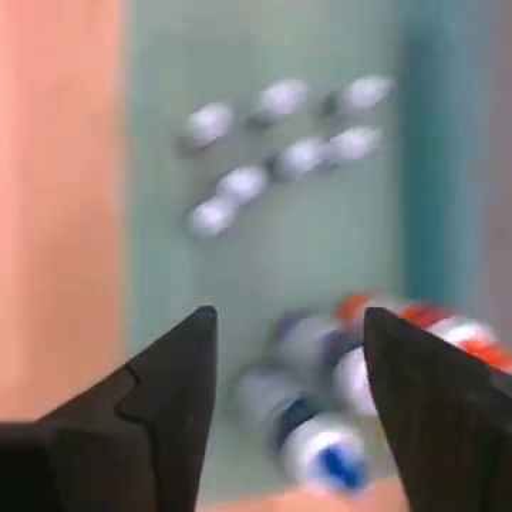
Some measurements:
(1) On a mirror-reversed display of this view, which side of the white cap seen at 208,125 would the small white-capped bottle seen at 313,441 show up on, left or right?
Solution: left
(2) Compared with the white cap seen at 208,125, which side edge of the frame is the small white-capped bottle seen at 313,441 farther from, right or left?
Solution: left
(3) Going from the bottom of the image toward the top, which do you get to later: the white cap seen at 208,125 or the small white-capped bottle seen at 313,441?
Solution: the white cap
